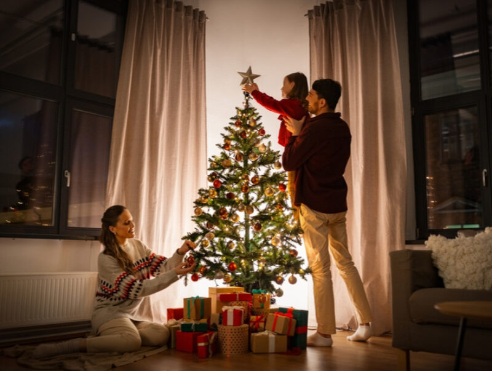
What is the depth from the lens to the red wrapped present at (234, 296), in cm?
315.4
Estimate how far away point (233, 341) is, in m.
2.89
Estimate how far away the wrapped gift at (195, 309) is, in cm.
316.8
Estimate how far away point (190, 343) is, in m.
2.95
